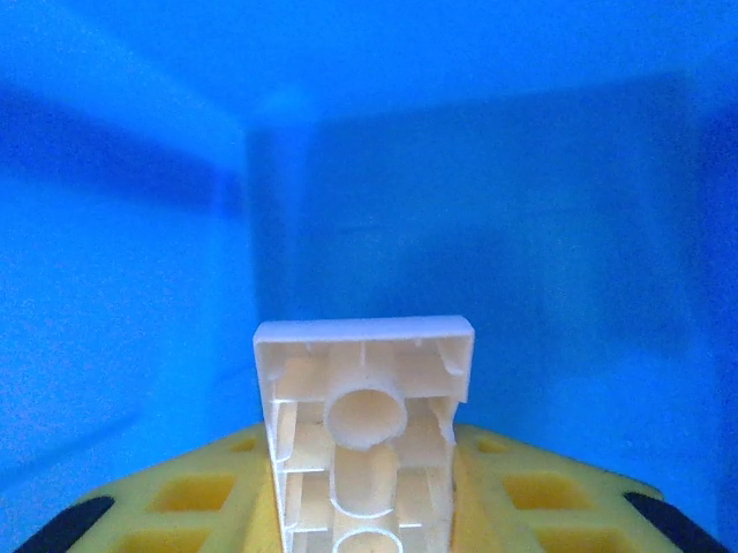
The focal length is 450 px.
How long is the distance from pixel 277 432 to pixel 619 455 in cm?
10.0

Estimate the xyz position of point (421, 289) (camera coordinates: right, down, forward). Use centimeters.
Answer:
(1.7, 0.3, 13.2)

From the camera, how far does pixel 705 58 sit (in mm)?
110

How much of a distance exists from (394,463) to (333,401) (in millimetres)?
17

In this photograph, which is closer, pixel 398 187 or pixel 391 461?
pixel 391 461

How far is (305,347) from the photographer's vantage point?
7.2 cm

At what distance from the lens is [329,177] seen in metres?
0.135

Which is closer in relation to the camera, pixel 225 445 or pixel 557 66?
pixel 225 445

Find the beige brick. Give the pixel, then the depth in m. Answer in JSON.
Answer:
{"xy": [364, 445], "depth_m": 0.074}

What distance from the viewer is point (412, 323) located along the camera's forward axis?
0.076 m

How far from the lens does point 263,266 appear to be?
139 mm

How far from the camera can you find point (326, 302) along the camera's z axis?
13.7cm

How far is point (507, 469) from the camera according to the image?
7.0cm

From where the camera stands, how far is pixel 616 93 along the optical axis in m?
0.116

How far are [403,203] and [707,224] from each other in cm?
8.0

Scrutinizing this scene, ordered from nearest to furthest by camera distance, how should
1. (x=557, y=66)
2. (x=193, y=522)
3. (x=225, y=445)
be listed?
1. (x=193, y=522)
2. (x=225, y=445)
3. (x=557, y=66)

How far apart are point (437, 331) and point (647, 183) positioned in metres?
0.085

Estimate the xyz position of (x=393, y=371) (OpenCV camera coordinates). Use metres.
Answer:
(0.005, 0.015, 0.074)
